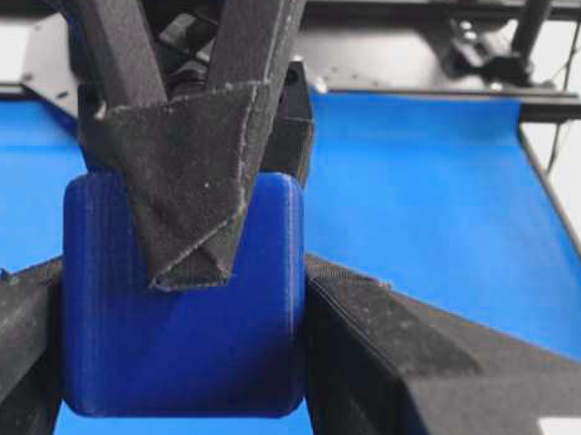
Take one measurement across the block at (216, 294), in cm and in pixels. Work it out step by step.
Actual size ≈ 4.1 cm
Endpoints: (63, 294), (303, 294)
Size in the image = 303 - 63 = 240 px
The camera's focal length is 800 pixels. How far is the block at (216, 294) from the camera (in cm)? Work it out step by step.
Distance = focal length * actual size / size in the image = 800 * 4.1 / 240 = 13.7 cm
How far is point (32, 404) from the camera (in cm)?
13.5
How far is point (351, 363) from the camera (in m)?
0.112
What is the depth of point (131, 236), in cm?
13.5
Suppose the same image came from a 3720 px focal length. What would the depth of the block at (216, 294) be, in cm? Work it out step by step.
Distance = focal length * actual size / size in the image = 3720 * 4.1 / 240 = 63.5 cm
